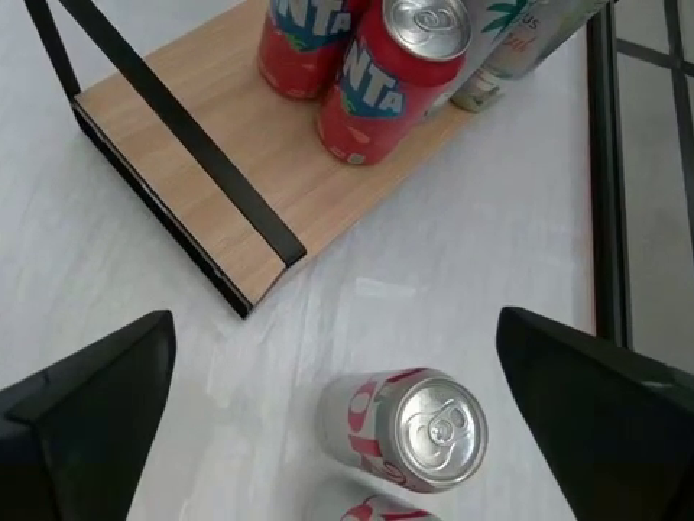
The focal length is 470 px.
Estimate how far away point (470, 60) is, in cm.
31.3
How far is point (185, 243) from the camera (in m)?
0.348
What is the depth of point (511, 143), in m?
0.465
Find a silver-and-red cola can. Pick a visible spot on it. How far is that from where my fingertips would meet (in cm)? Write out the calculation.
Where the fingertips would meet: pixel (335, 341), depth ≈ 10.9 cm
Silver-and-red cola can: pixel (424, 427), depth ≈ 24.6 cm
Ahead = object depth − fingertip depth = 24.6 − 10.9 = 13.7 cm
Right of the fingertips ≈ 6.0 cm
Down from the fingertips ≈ 6.8 cm
Straight-line distance = √(ahead² + right² + down²) = √(13.7² + 6.0² + 6.8²) = 16.4 cm
